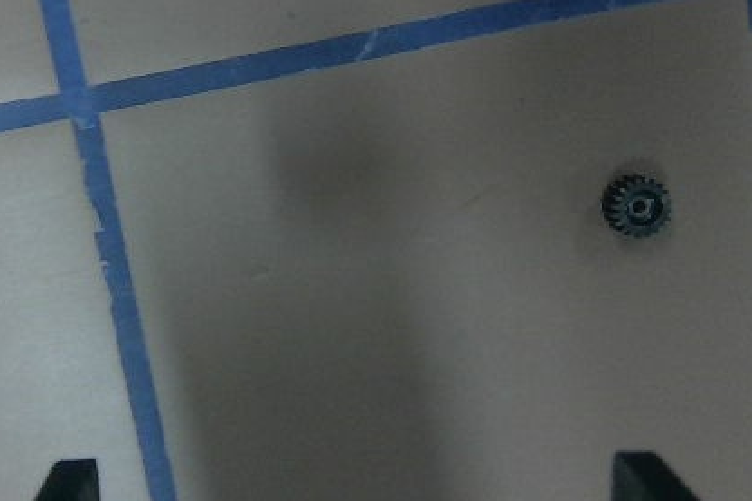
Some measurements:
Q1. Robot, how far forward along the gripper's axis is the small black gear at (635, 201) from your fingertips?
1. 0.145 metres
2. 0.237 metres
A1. 1. 0.145 metres

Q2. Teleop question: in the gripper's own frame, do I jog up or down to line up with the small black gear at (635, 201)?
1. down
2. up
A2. 2. up

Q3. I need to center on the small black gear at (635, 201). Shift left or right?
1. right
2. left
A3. 1. right

